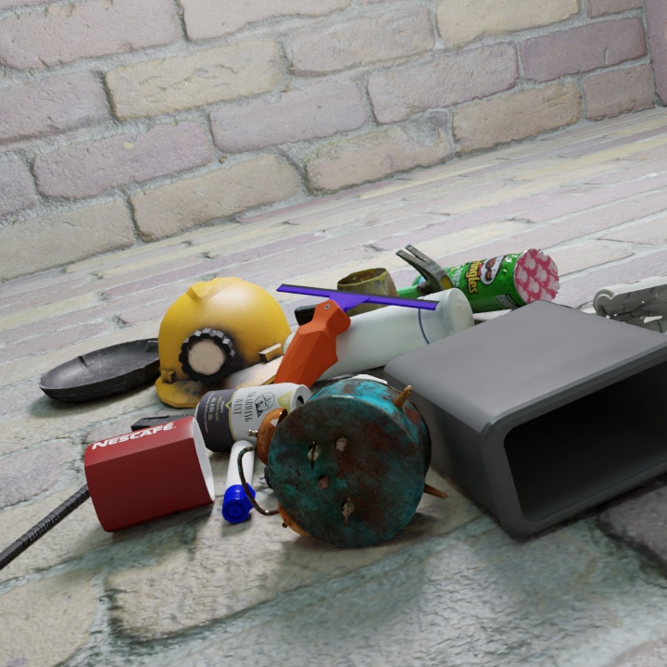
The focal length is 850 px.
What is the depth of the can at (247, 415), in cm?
87.5
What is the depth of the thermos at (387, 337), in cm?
98.8
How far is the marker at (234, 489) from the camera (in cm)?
79.0
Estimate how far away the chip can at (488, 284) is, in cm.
110.2
